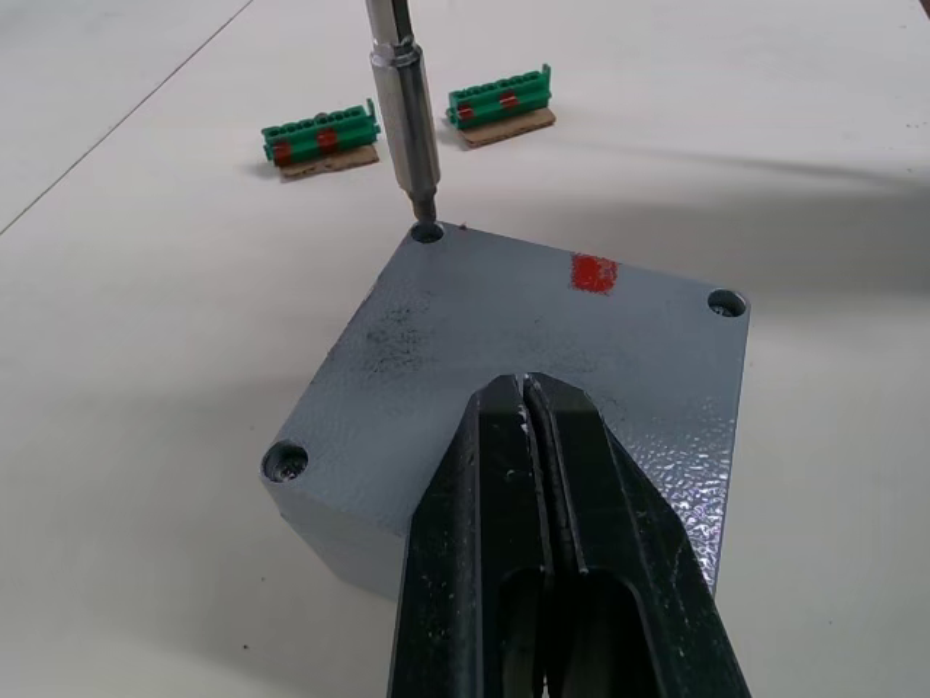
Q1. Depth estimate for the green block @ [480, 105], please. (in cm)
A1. About 23.9 centimetres

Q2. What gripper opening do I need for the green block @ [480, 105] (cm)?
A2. About 1.5 centimetres

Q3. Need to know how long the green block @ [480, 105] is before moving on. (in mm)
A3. About 47 millimetres

